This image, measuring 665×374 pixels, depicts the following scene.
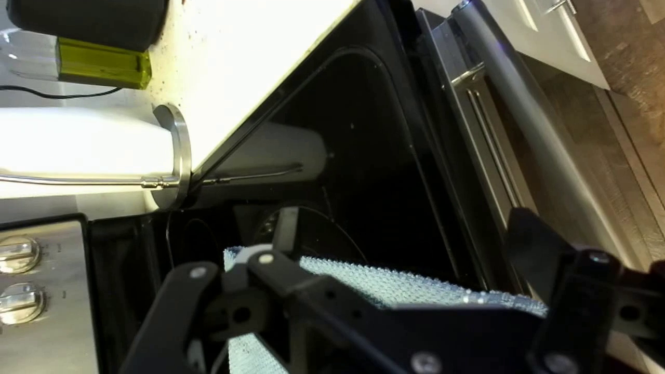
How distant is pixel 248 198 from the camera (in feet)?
1.499

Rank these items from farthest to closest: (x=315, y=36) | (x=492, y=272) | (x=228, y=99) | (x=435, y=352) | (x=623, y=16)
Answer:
(x=623, y=16) > (x=228, y=99) > (x=315, y=36) > (x=492, y=272) > (x=435, y=352)

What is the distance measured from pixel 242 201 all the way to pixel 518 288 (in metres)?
0.325

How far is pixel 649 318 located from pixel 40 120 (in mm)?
609

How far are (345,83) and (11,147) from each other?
428 mm

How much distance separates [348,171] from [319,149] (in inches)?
1.70

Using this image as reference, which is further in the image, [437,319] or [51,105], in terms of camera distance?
[51,105]

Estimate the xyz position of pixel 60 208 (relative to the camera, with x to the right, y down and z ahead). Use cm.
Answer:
(-45.2, 3.5, 62.8)

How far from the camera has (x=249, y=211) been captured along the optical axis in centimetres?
45.7

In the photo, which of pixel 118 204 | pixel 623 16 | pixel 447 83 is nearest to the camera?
pixel 447 83

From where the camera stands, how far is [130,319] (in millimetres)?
578

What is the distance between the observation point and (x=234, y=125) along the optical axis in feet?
1.539

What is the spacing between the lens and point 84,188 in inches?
20.89

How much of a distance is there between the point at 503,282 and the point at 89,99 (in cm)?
76.3

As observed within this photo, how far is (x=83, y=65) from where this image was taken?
2.080ft

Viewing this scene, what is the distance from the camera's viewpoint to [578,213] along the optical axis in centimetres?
25.5

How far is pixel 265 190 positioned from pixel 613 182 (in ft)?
3.064

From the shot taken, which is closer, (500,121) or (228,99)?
(500,121)

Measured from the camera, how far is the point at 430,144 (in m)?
0.262

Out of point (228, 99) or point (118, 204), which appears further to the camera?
point (118, 204)

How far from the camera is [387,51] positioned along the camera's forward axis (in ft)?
0.929

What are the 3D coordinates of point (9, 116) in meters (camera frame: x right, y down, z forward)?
(-0.405, -0.089, 0.474)

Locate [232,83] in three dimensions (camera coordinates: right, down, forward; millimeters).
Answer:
(-124, -126, 463)
